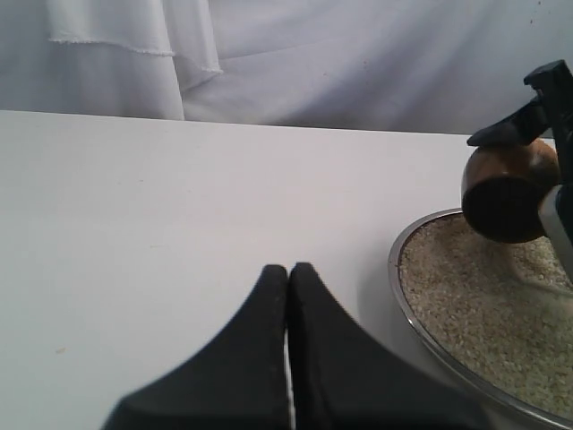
Distance, point <474, 167> to the cup seen at <506, 188>? Answer in a sentence. The direct distance between point <474, 167> and the cup seen at <506, 188> works out to 3.1 centimeters.
Which is nearer in depth, point <320, 79> or the cup seen at <506, 188>? Answer in a sentence. The nearer to the camera, of point <320, 79> and the cup seen at <506, 188>, is the cup seen at <506, 188>.
Looking at this photo, what's the depth of point <53, 39>? Answer in a sentence. From the look of it, point <53, 39> is 64.8 centimeters from the camera.
Point <474, 167> — depth? Answer in a sentence. The picture puts point <474, 167> at a depth of 35.7 centimeters.
How far from the camera would you say point <380, 97> is? Answer in a sentence. Seen from the camera, point <380, 97> lies at a depth of 80.6 centimeters.
Distance of point <286, 51> from the lens? Answer in a sentence. The picture puts point <286, 51> at a depth of 72.1 centimeters.
Would you say point <267, 67> is behind point <214, 168>, depth-wise, from the camera's view? (Y/N) Y
Tell me how far it is between point <320, 79> and point <380, 97>. Answer in a sentence. From point <320, 79> to point <380, 97> it is 12.3 centimeters.
